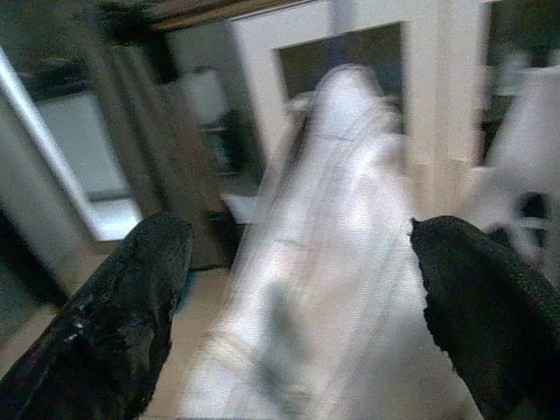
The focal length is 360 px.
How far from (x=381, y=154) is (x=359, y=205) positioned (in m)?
0.026

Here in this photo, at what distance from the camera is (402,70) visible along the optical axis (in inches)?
25.43

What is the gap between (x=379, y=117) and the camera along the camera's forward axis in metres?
0.170

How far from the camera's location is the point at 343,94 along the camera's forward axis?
0.173 m

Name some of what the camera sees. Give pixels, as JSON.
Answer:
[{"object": "garment", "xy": [324, 289]}]

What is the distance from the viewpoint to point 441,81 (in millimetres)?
640

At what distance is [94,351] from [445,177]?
0.767 metres

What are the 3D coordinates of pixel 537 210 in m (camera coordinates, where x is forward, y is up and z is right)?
(0.294, -0.004, 0.216)

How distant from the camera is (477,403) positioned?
77 mm

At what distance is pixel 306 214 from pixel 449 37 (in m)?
0.593

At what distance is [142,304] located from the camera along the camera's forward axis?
2.77 inches

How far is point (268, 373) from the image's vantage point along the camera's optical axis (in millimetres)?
156

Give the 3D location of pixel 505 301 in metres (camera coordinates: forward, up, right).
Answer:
(0.068, -0.019, 0.044)

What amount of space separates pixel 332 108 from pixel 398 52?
1.795 ft

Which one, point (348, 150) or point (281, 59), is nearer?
point (348, 150)

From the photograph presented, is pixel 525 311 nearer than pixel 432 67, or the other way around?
pixel 525 311

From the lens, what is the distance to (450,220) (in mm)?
88

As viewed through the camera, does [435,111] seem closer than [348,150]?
No
